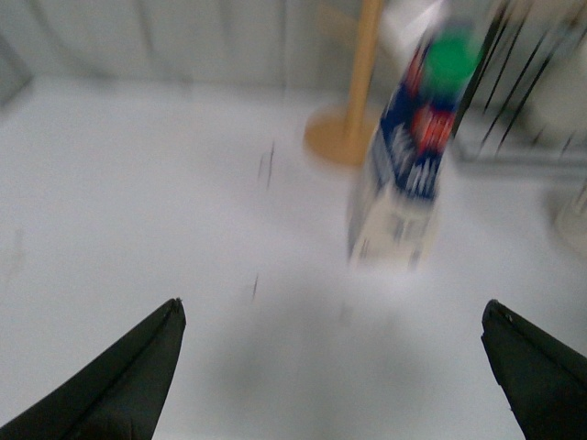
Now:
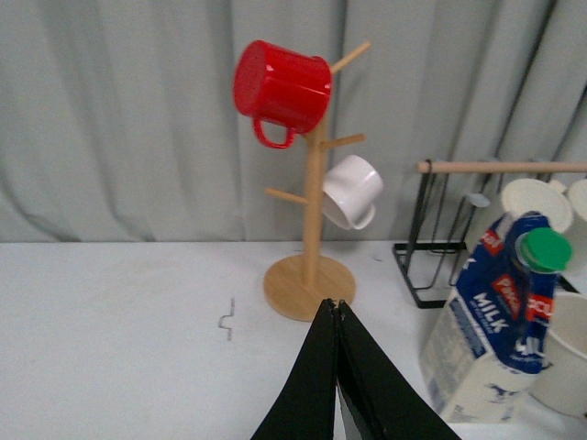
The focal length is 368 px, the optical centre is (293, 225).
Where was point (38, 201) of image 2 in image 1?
[71, 25]
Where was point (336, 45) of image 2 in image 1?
out of view
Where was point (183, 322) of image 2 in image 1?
[223, 159]
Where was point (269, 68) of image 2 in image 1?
out of view
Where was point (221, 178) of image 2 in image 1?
[265, 7]
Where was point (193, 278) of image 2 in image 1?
[232, 120]
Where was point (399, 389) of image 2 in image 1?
on the gripper
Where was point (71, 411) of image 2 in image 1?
[125, 223]
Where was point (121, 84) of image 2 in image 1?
out of view
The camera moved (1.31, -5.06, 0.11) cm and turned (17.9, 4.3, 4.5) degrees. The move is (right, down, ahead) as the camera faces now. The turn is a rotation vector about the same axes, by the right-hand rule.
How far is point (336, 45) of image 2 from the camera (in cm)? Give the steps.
In image 1: out of view, so can't triangulate
Estimated depth: about 41.9 cm
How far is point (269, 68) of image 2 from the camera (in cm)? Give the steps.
In image 1: out of view, so can't triangulate
Estimated depth: about 30.3 cm
